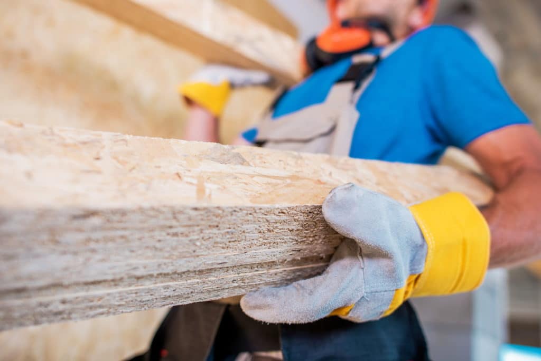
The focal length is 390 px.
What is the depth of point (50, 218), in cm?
26.2
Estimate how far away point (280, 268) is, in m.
0.403
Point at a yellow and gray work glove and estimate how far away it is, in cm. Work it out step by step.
Location: (383, 259)
Edges: (243, 309), (485, 222)
Apparent size = √((485 − 243)² + (309 − 222)²) = 257 px
Actual size ≈ 25.5 cm
Distance from the camera = focal length × actual size ÷ apparent size = 390 × 25.5 ÷ 257 = 38.7 cm
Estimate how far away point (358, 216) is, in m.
0.343
